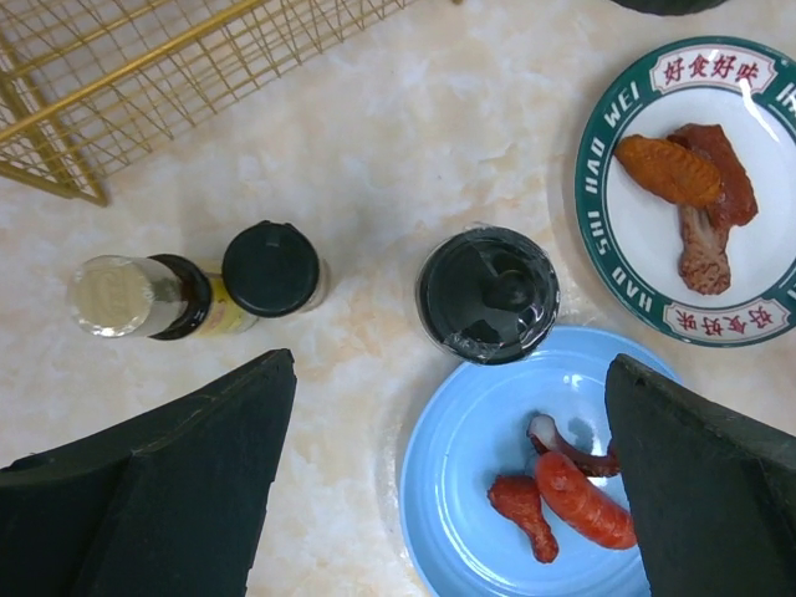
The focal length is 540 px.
### In camera depth, does carrying the dark-lidded jar near (x=154, y=297) to the blue plate near (x=469, y=547) take it farther from the lens or closer to the lens?
Farther

### Where is the blue plate near (x=469, y=547) vertically in the frame compared to the dark-lidded jar near (x=154, y=297), up or down?
Down

### Relative to the photo, should the blue plate near (x=469, y=547) be pushed down or up so it arrives at the black-lidded jar near (x=275, y=273)?
Up

### What is the depth of the black-lidded jar near (x=275, y=273) relative to the blue plate near (x=469, y=547), as seen from the camera: farther or closer?
Closer

